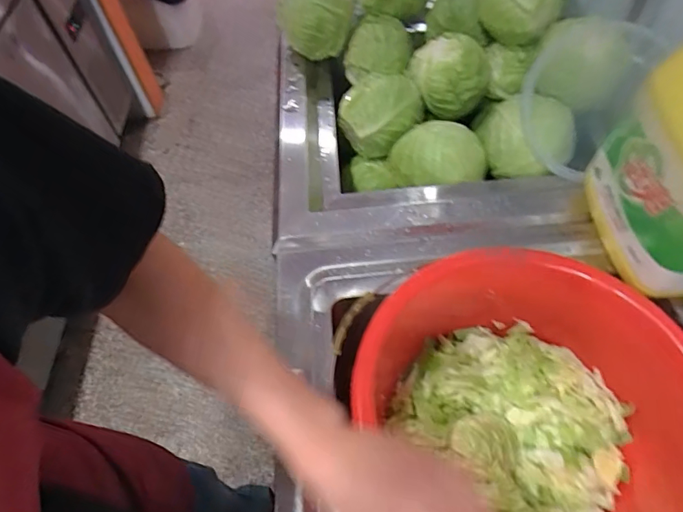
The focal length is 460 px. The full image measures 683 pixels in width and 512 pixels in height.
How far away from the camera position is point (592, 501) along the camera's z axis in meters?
0.525

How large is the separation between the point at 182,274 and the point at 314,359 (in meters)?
0.239

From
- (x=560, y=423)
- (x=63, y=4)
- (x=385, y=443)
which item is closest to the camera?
(x=385, y=443)

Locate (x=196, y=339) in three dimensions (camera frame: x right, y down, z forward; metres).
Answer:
(-0.108, 0.062, 0.342)

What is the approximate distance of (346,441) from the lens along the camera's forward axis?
0.342 m

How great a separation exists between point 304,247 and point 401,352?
200mm

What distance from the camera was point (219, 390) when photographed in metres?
0.345

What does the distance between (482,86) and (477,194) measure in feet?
0.730

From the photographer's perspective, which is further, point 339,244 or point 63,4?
point 63,4

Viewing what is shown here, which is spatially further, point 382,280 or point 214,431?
point 214,431

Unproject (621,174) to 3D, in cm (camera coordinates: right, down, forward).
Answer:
(31.5, -9.2, 51.4)

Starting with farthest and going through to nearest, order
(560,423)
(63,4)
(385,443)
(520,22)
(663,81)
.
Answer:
(63,4) → (520,22) → (560,423) → (663,81) → (385,443)

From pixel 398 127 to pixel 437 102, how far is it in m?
0.097

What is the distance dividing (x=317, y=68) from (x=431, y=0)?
10.32 inches

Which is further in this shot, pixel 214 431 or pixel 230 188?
pixel 230 188

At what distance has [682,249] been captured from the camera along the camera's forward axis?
17.90 inches

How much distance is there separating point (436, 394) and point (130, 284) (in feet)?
1.367

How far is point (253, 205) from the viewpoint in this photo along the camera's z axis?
163.6 cm

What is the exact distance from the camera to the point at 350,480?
0.331 metres

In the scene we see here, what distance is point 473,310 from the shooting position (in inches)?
24.34

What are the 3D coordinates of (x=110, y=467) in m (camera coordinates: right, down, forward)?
(-0.214, 0.197, 0.423)

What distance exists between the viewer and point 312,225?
634mm

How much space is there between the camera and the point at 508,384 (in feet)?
1.934
